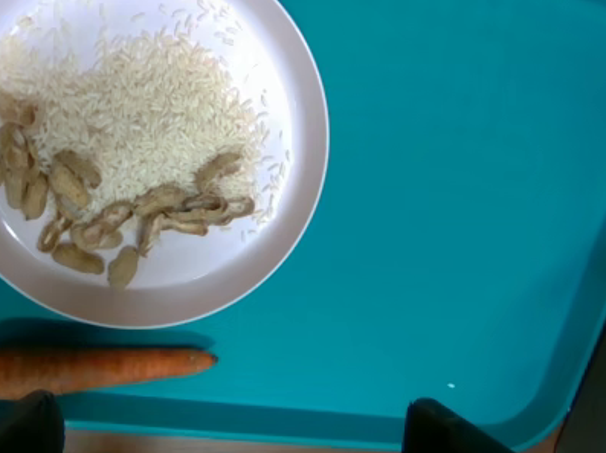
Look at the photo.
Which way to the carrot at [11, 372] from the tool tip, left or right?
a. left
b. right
a. left
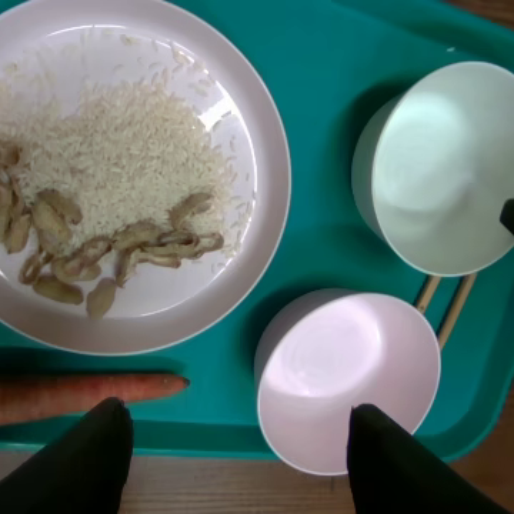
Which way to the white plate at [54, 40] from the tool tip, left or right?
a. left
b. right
a. left
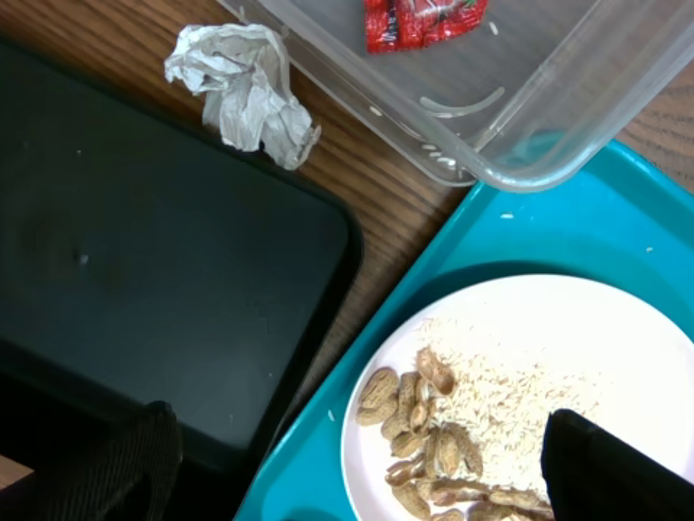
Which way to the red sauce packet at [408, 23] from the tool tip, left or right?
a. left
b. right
b. right
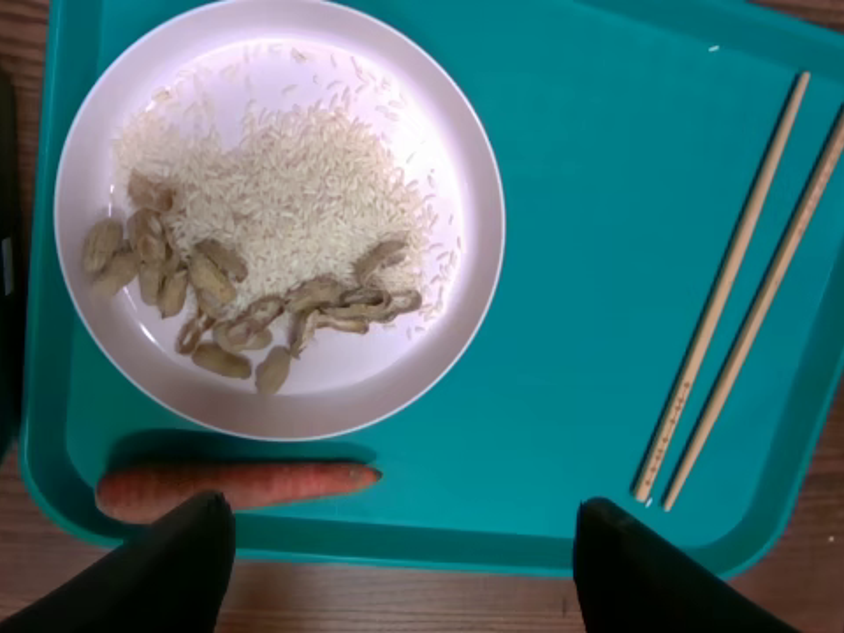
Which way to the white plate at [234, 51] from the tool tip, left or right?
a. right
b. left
b. left
